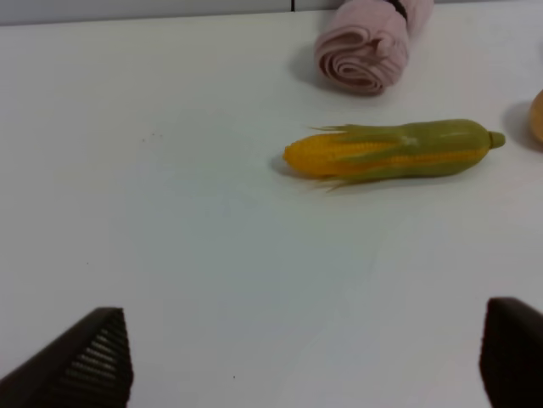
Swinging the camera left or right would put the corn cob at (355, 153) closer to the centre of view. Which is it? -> Right.
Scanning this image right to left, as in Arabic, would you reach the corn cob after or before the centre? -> Before.
